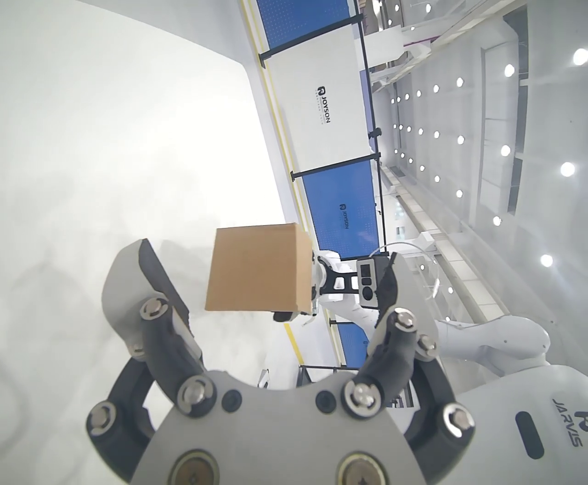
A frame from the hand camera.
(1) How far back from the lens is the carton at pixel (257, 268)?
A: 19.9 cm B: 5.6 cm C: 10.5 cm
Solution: A
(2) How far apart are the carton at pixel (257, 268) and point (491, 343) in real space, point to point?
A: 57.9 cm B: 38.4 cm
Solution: A
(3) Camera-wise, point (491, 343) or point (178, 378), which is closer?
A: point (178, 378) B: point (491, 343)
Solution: A
